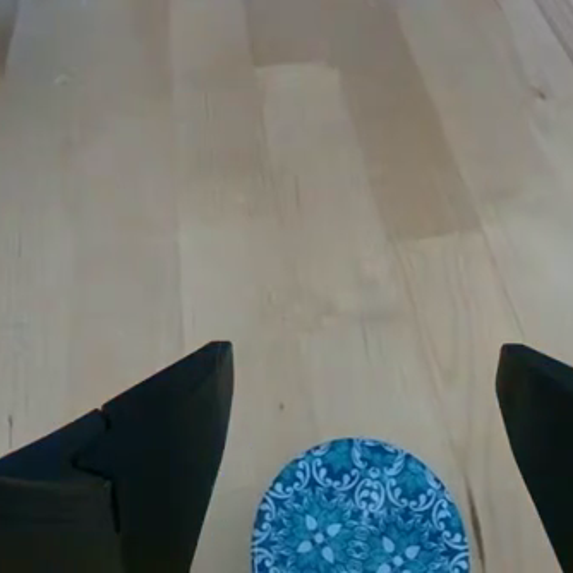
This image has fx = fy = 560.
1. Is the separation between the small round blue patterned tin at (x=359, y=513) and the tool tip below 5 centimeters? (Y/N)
N
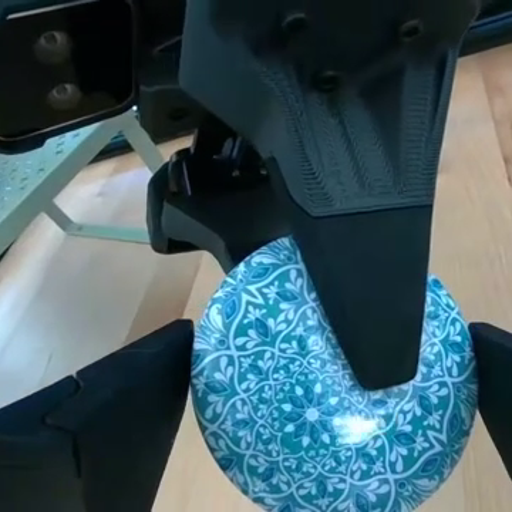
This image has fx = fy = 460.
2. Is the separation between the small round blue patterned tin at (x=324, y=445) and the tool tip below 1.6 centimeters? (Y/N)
N
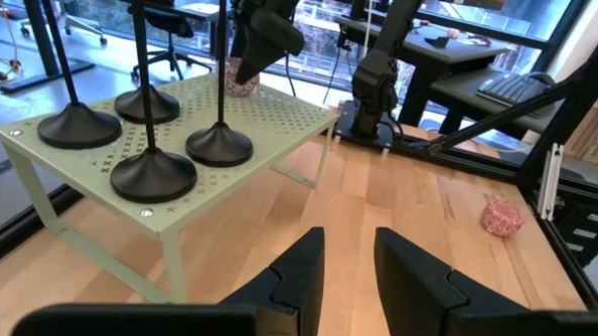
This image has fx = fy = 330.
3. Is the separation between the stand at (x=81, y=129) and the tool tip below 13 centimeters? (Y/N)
N
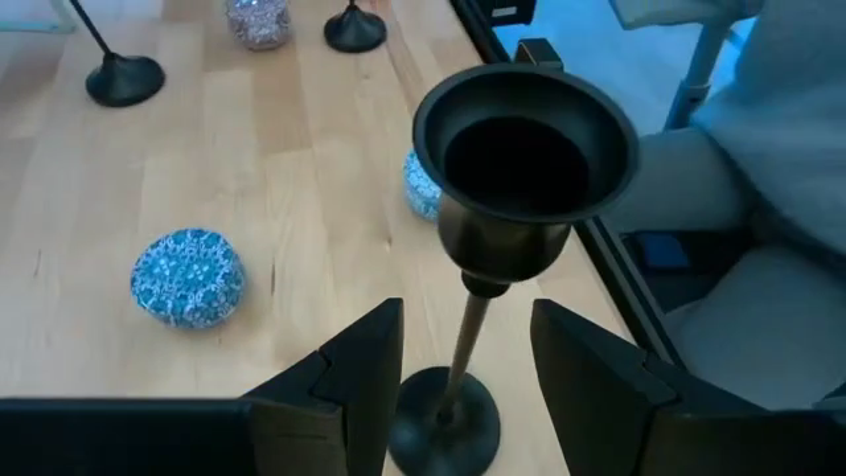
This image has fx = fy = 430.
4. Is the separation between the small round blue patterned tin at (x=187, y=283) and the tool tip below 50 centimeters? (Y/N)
Y
